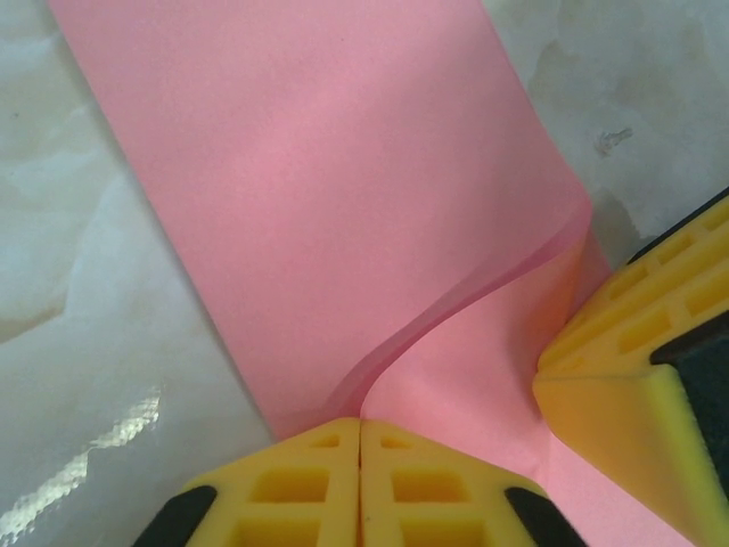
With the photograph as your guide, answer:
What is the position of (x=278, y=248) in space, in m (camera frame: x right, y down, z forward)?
(-0.017, -0.006, 0.096)

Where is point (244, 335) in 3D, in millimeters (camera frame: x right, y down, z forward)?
(-23, 12, 93)

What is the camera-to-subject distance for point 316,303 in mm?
97

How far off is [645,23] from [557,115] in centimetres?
4.5

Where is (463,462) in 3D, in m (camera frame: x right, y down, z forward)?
(0.017, 0.029, 0.071)

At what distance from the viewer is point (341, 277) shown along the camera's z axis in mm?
98

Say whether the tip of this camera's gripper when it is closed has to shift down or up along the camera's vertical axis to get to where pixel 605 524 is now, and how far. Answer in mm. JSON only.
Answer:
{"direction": "down", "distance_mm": 28}

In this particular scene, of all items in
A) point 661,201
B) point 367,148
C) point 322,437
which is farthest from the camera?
point 661,201

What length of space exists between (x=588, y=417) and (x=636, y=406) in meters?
0.018

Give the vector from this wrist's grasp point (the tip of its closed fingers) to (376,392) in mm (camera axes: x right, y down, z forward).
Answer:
(3, -9, 4)

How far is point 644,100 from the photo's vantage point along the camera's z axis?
0.127 metres

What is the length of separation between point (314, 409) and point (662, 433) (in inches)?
2.42

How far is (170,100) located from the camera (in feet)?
0.305

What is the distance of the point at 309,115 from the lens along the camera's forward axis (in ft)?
0.330

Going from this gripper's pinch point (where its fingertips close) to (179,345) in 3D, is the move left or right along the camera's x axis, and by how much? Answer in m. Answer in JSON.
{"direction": "left", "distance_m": 0.036}

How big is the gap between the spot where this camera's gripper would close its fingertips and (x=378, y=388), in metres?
0.012

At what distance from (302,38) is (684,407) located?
0.101 meters

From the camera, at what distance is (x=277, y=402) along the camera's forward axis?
0.093 metres

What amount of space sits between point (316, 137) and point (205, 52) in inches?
1.15

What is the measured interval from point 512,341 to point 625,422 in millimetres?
37

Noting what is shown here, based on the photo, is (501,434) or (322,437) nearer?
(322,437)

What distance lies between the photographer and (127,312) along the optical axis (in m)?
0.087

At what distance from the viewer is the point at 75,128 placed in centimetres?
8.8

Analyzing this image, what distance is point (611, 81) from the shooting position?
0.124 meters

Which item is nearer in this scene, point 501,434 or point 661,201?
point 501,434

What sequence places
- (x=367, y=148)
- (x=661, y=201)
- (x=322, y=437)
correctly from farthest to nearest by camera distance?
(x=661, y=201) → (x=367, y=148) → (x=322, y=437)
